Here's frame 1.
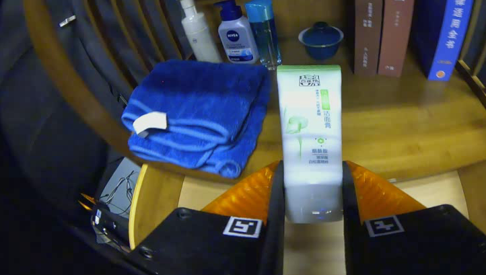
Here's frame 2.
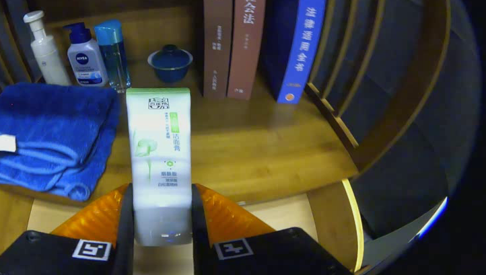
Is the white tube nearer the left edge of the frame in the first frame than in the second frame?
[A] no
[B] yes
[A]

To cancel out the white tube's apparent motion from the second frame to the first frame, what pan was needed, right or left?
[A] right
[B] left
[A]

